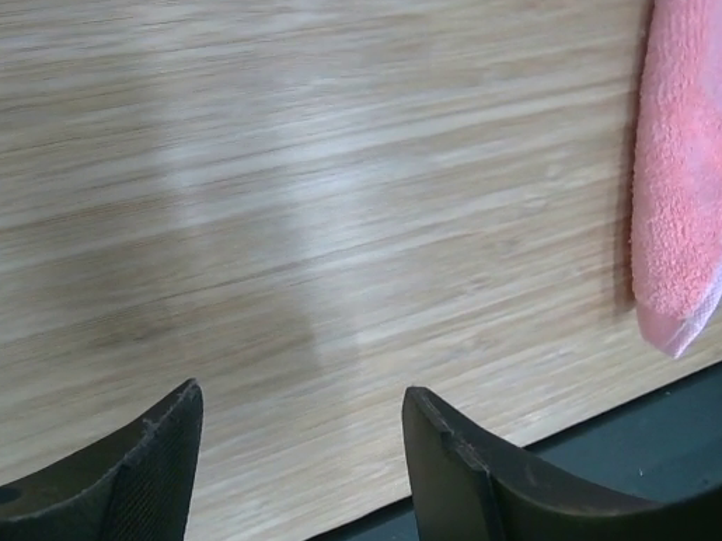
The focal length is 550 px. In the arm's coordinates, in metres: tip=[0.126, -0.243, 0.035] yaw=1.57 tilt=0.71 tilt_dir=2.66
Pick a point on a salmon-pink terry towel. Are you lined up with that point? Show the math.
Salmon-pink terry towel: pixel (700, 175)
Spot straight below the gripper: (277, 367)
Gap right in the image ≈ 0.156 m
Gap up in the image ≈ 0.060 m
Image right, in the arm's axes = (cos(yaw), sin(yaw)) = (cos(1.57), sin(1.57)) = (0.001, 1.000)
Image up, in the arm's axes = (-sin(yaw), cos(yaw)) = (-1.000, 0.001)
Move = gap right × image right + gap up × image up = 0.156 × (0.001, 1.000) + 0.060 × (-1.000, 0.001) = (-0.060, 0.156) m
New position = tip + move = (0.126, -0.243) + (-0.060, 0.156) = (0.066, -0.087) m
Distance to move = √((-0.060)² + 0.156²) = 0.167 m
Lined up (within 0.02 m)? 0.167 ≥ 0.02, so no
